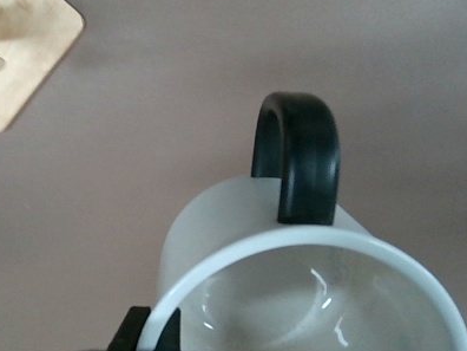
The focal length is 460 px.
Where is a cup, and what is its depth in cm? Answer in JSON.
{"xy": [281, 285], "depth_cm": 19.6}
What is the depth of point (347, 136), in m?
0.51
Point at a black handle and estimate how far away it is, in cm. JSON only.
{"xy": [296, 147], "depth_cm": 12.2}
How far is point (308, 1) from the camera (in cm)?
47.6
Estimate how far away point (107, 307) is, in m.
0.56
